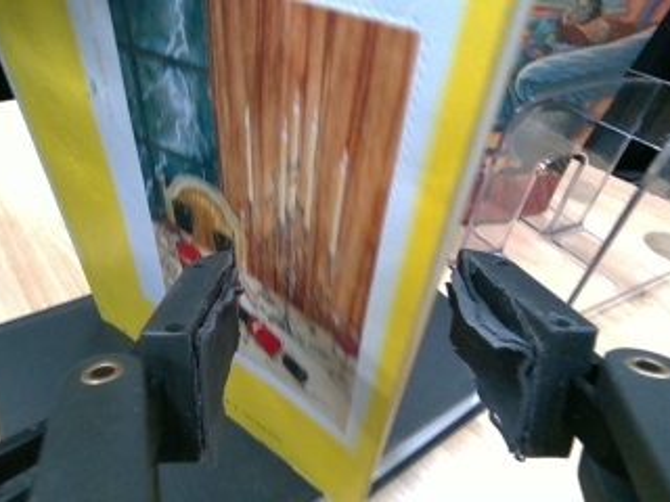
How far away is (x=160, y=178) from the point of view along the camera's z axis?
14.2cm

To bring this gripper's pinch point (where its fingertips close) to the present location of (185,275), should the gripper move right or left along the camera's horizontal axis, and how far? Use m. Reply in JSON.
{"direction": "left", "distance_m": 0.031}

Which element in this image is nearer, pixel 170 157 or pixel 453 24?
pixel 453 24

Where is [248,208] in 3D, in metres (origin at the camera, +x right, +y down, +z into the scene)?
(-0.024, -0.012, 0.126)

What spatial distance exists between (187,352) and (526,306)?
54 millimetres

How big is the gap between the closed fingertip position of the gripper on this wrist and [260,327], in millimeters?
47

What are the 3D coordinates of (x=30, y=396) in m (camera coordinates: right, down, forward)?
(-0.123, 0.059, 0.176)

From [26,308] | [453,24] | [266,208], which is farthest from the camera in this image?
[26,308]

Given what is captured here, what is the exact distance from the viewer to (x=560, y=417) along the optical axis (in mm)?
73

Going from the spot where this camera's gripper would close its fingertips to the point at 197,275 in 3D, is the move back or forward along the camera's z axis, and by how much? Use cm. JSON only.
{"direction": "back", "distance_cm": 2.7}

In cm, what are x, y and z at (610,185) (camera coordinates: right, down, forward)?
(27.2, -6.6, 46.5)

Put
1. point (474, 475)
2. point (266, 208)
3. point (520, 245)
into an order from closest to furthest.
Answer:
point (266, 208), point (474, 475), point (520, 245)

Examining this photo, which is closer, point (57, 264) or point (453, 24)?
point (453, 24)

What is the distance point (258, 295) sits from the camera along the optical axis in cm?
14.0

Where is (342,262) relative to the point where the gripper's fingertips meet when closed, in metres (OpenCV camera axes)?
(-0.001, -0.004, 0.000)

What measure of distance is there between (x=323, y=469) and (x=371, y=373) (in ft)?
0.198

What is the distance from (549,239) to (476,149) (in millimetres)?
327

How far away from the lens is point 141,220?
0.521 feet

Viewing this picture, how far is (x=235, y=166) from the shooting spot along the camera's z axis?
12.1 centimetres

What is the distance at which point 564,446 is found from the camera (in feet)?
0.245

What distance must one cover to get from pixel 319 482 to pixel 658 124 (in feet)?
1.065

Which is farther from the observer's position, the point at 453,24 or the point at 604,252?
the point at 604,252

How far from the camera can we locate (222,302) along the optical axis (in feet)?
0.270

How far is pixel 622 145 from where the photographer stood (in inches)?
13.51

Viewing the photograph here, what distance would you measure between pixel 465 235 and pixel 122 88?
0.794ft

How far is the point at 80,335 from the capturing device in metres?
0.202

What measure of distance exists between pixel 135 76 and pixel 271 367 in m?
0.099
